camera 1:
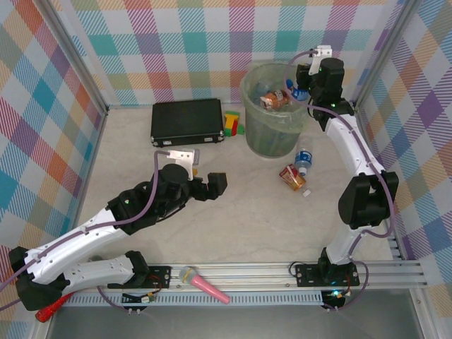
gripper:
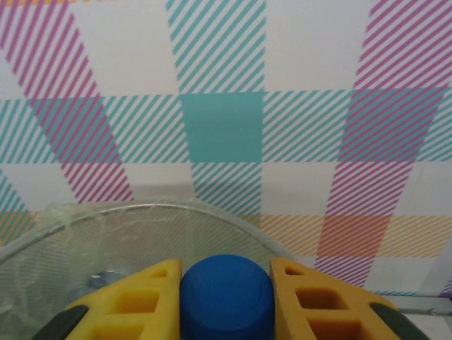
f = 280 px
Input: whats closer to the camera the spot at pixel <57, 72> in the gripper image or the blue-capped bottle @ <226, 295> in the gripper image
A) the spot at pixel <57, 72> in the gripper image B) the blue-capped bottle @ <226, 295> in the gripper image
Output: B) the blue-capped bottle @ <226, 295> in the gripper image
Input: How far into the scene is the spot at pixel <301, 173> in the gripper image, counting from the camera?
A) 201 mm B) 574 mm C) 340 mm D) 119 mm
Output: C) 340 mm
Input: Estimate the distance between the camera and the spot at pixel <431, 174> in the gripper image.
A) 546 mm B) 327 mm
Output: B) 327 mm
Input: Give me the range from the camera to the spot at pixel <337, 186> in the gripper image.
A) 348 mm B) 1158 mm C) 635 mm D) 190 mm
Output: A) 348 mm
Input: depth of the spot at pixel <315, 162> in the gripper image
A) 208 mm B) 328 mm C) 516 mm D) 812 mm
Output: B) 328 mm
